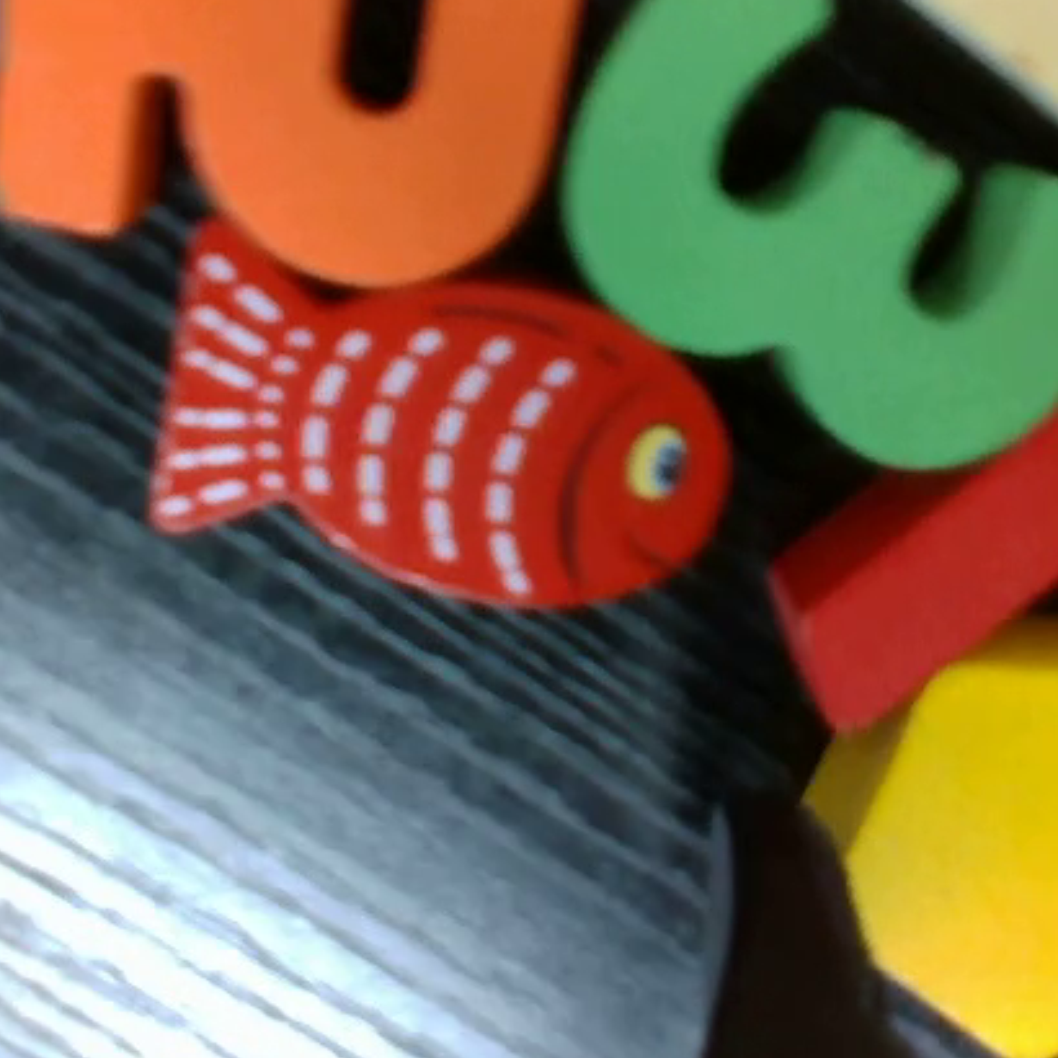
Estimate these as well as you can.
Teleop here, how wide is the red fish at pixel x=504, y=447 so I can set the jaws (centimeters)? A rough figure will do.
Measured across, the red fish at pixel x=504, y=447 comes to 2 centimeters.
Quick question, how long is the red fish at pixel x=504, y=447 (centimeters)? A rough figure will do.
Judging from the image, the red fish at pixel x=504, y=447 is about 4 centimeters long.
